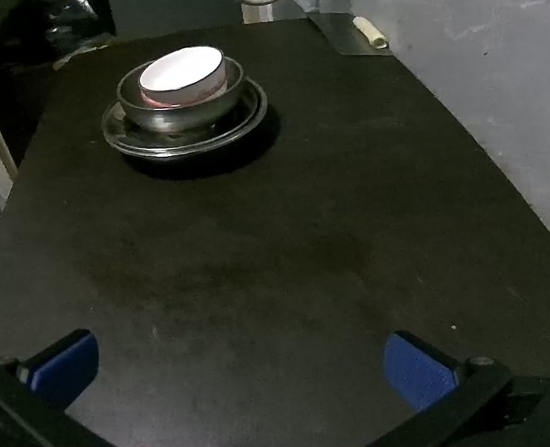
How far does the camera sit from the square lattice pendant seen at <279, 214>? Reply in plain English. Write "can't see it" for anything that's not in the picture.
can't see it
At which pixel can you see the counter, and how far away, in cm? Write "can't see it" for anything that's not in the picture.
<297, 242>, 33.4 centimetres
